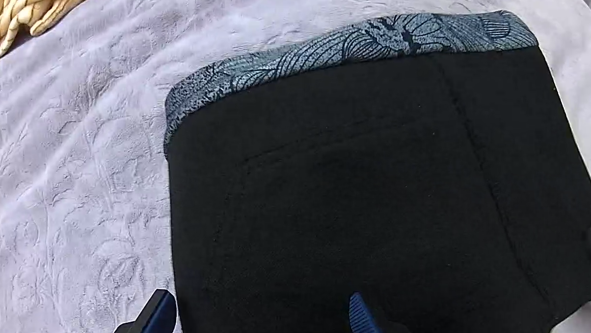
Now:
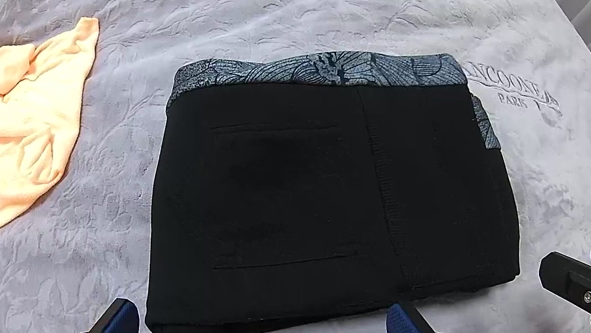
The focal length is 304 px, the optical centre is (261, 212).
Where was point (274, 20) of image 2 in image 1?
[67, 157]
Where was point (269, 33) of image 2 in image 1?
[61, 184]
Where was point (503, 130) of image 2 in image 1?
hidden
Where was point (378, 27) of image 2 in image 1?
hidden
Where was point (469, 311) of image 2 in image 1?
out of view
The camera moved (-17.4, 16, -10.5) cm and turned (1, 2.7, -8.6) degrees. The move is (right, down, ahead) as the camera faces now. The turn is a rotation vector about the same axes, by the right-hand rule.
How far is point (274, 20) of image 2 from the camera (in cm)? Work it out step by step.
In image 1: (67, 157)
Lens distortion: too large to triangulate
Estimated depth ≈ 30.6 cm
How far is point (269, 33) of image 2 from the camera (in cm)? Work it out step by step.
In image 1: (61, 184)
Lens distortion: too large to triangulate
Estimated depth ≈ 30.3 cm
